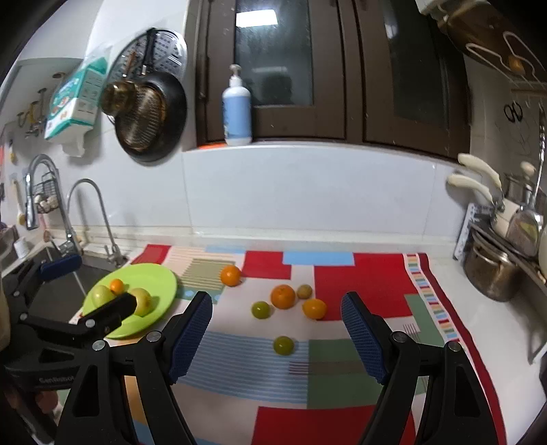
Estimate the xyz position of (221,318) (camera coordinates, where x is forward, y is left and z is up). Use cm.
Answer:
(31.6, 8.9, -13.5)

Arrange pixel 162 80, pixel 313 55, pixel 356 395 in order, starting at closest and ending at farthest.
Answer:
pixel 356 395, pixel 162 80, pixel 313 55

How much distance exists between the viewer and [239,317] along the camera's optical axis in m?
0.32

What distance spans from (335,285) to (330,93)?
42.1 cm

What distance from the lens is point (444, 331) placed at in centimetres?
24.4

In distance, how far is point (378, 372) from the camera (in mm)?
61

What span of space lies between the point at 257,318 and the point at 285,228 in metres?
0.23

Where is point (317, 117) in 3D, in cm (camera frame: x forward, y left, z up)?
(42.4, -9.4, 27.0)

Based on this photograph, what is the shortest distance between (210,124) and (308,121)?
0.24 m

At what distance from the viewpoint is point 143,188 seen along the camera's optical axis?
46.8 centimetres

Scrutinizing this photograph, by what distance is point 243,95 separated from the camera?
364 mm

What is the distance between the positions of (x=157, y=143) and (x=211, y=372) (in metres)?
0.45

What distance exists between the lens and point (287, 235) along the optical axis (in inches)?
18.76

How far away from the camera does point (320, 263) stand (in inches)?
17.57

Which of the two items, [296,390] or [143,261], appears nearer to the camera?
[296,390]

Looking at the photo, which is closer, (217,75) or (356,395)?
(356,395)

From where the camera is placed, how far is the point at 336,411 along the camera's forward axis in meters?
0.17

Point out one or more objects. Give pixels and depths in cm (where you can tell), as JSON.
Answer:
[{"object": "green plate", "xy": [161, 284], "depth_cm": 36.8}, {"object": "counter", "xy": [506, 329]}, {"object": "patchwork mat", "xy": [359, 284], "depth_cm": 38.1}, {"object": "green fruit", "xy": [261, 310], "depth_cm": 31.1}, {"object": "lone orange", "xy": [231, 275], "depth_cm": 37.8}]
